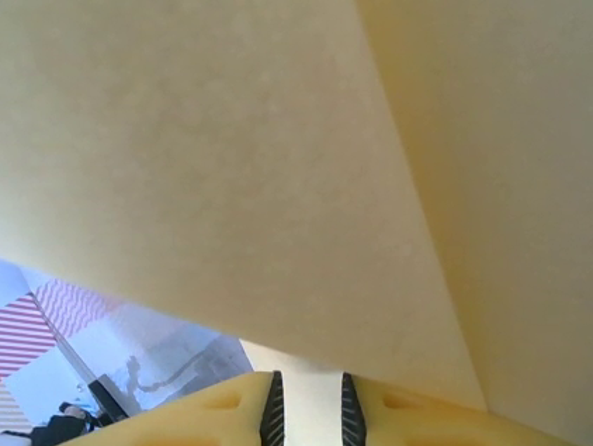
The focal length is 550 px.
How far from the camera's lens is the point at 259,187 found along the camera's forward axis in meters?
0.07

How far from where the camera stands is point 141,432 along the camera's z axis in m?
0.07

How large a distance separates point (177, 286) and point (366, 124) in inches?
1.36

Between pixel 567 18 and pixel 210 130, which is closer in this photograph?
pixel 567 18

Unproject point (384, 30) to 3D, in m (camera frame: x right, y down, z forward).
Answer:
(0.009, -0.019, 0.053)

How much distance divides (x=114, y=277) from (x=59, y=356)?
0.73m

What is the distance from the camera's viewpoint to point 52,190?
71 millimetres

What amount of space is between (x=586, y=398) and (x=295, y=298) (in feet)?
0.12

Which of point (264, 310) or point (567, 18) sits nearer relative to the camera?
point (567, 18)

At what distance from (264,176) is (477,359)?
0.04 meters

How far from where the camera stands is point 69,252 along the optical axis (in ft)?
0.25

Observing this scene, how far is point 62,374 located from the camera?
74.4 centimetres

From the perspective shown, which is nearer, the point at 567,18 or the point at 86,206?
the point at 567,18

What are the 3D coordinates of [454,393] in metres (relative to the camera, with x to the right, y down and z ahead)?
(0.021, 0.023, 0.075)

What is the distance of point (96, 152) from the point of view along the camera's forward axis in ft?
0.22

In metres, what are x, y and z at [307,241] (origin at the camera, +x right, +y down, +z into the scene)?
(0.001, 0.002, 0.070)

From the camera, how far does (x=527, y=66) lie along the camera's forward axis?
43mm

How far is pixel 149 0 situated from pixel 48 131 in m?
0.02

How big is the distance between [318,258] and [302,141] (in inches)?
0.63

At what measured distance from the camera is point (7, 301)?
0.68 metres

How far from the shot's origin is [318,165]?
64 millimetres
